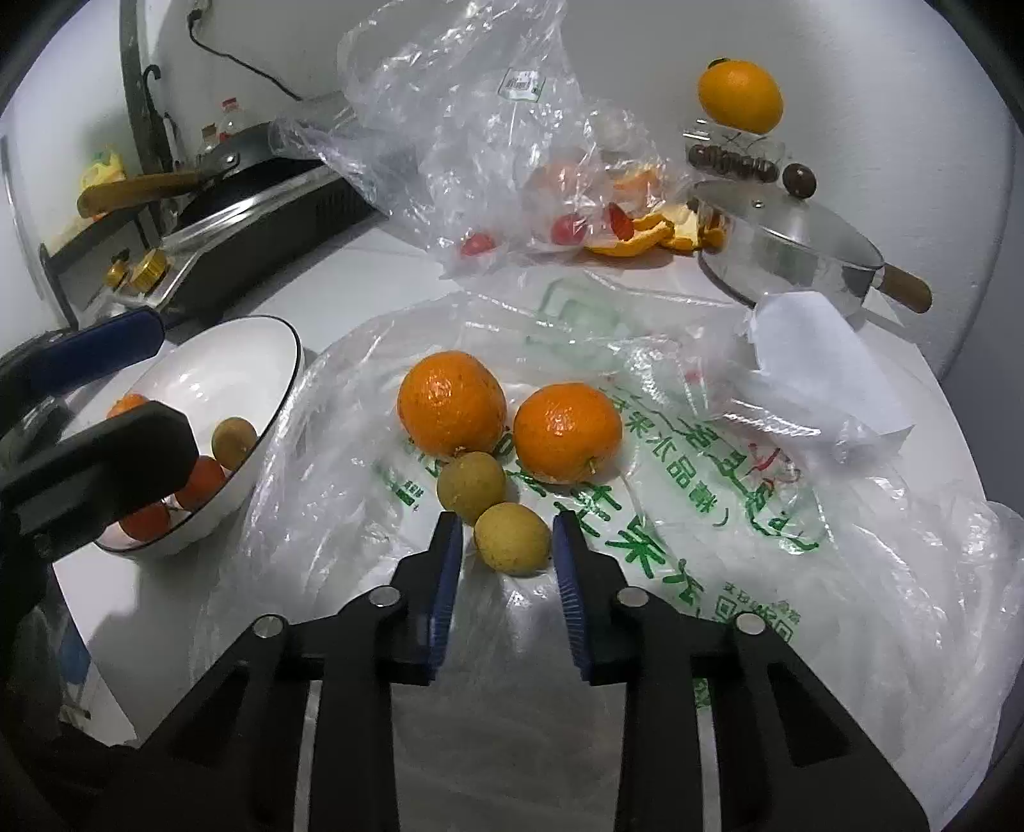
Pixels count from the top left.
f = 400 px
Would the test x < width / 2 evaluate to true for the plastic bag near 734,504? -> No.
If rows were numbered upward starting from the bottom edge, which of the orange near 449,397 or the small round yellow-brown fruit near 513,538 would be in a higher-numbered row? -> The orange.
